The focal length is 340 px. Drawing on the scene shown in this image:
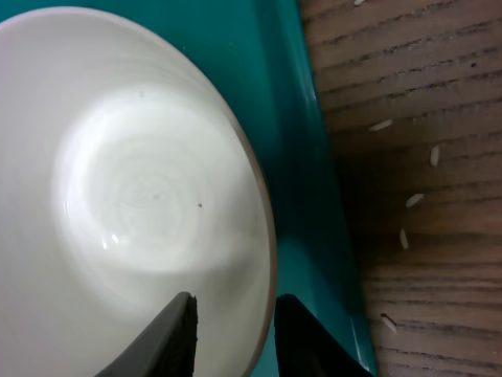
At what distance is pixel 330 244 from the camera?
119 mm

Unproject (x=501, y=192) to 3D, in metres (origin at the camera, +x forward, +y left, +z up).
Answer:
(0.103, -0.074, -0.001)

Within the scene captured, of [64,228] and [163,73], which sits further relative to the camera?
[64,228]

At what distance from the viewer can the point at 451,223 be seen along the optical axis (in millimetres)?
108

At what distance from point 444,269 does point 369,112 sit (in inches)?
2.18

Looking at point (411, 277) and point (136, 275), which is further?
point (136, 275)

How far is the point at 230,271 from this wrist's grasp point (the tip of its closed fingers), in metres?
0.031

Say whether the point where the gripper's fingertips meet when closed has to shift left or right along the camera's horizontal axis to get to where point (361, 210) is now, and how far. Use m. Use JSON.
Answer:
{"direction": "right", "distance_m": 0.042}

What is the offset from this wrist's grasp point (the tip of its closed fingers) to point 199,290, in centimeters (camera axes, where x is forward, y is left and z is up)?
(3.6, 1.5, -0.5)

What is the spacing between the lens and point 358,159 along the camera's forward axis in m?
0.114

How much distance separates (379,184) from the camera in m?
0.113

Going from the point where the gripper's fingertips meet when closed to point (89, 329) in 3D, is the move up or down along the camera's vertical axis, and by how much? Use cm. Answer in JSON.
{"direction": "down", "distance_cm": 2.2}

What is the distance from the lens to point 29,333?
12.1 cm

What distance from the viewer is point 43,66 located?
0.333 ft

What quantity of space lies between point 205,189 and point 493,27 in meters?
0.100

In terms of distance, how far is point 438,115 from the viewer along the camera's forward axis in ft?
0.346

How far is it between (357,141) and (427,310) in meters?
0.060

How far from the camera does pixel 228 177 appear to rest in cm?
11.9

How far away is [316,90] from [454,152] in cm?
4.6

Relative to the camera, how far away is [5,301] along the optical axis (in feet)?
0.394

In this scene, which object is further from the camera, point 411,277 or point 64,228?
point 64,228

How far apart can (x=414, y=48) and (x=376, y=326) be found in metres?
0.091

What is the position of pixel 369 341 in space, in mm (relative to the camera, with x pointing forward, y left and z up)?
(120, -41, -53)

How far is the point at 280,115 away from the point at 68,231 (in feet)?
0.320

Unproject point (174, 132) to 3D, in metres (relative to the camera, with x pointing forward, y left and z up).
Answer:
(0.120, 0.028, 0.020)
